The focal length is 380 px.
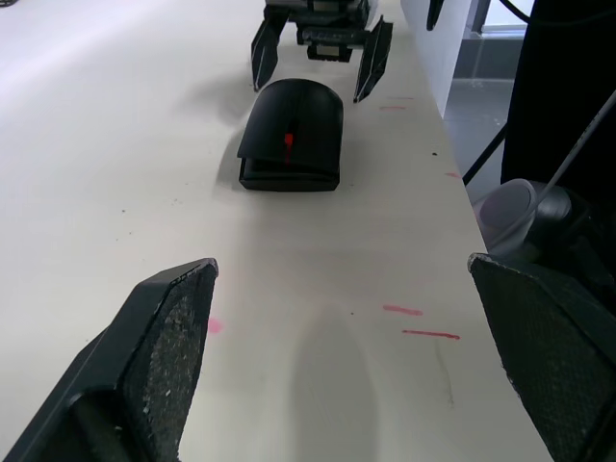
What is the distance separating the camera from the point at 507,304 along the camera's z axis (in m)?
0.085

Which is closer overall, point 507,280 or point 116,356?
point 116,356

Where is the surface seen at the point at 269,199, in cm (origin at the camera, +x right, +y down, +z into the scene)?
(-2.4, -1.8, 23.2)

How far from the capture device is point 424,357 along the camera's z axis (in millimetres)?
154

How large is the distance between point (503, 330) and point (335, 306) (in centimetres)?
9.2

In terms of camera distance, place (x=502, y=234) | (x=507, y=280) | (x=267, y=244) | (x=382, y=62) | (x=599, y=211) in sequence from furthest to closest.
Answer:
1. (x=502, y=234)
2. (x=599, y=211)
3. (x=382, y=62)
4. (x=267, y=244)
5. (x=507, y=280)

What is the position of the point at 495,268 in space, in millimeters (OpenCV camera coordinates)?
(44, 9, 90)

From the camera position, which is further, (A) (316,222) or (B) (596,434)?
(A) (316,222)

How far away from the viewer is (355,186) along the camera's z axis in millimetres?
240

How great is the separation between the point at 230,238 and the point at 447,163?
0.153m

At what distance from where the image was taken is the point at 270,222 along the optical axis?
0.217 meters

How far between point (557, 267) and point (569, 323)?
0.344 meters

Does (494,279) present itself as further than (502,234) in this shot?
No

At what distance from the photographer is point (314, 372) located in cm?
15.0

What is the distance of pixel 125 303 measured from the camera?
7.0cm

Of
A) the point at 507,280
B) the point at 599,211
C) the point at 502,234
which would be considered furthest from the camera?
the point at 502,234

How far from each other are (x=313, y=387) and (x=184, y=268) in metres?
0.082

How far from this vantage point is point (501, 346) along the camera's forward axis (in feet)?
0.288

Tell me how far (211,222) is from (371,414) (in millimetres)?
133

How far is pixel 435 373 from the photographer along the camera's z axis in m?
0.148

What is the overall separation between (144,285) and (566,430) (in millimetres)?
82

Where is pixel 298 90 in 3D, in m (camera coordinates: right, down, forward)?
(-0.007, -0.090, 0.245)

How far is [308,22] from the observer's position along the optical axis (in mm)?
288
